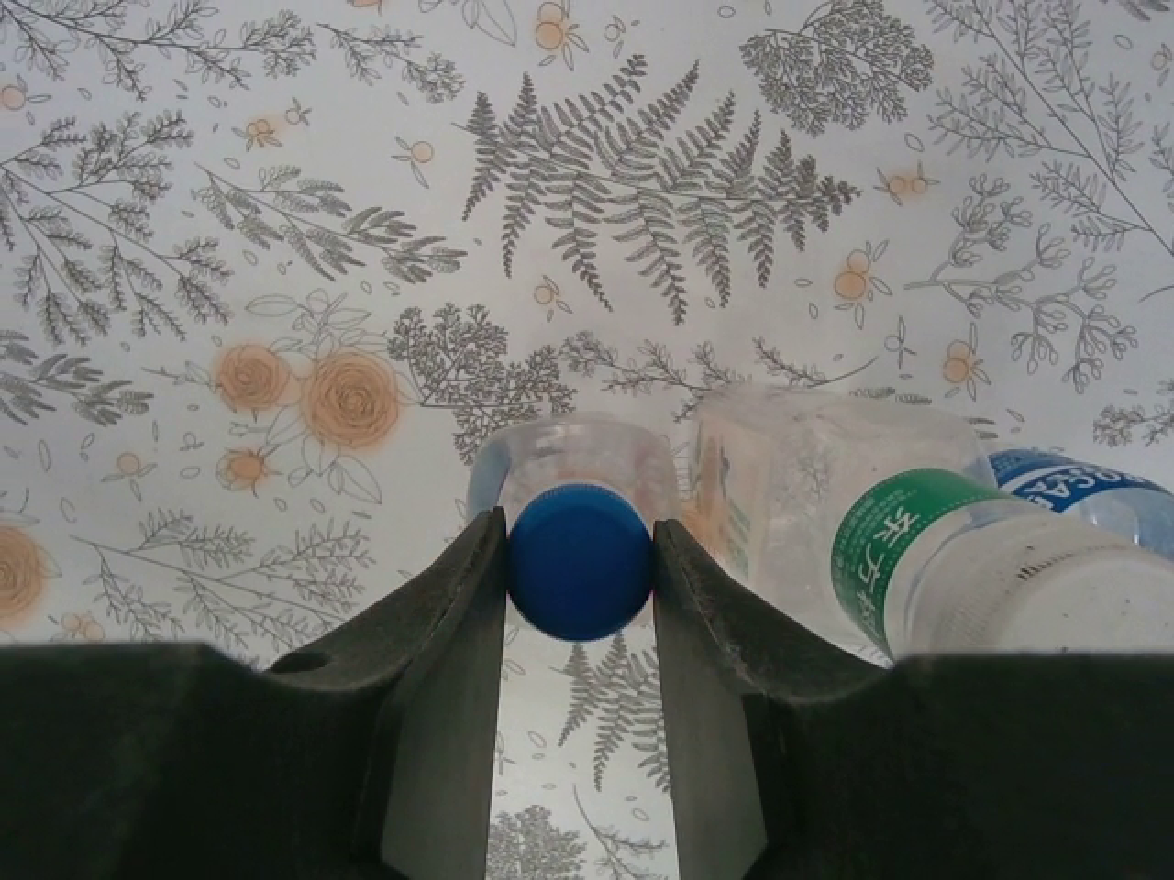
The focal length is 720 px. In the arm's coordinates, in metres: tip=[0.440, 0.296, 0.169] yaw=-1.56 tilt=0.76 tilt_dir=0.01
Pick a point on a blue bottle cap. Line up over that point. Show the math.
Blue bottle cap: pixel (580, 560)
Spot straight below the gripper: (582, 529)
Offset right in the image: about 0.000 m
Offset up in the image: about -0.004 m
Image right, in the arm's axes = (cos(yaw), sin(yaw)) = (cos(-1.56), sin(-1.56)) = (0.011, -1.000)
Image up, in the arm's axes = (-sin(yaw), cos(yaw)) = (1.000, 0.011)
Move = offset right * image right + offset up * image up = 0.000 * (0.011, -1.000) + (-0.004) * (1.000, 0.011) = (-0.004, 0.000) m
New position = tip + move = (0.440, 0.296) + (-0.004, 0.000) = (0.436, 0.296) m
Distance to move = sqrt((-0.004)^2 + 0.000^2) = 0.004 m
Lined up to begin with (within 0.02 m)? 0.004 < 0.02, so yes
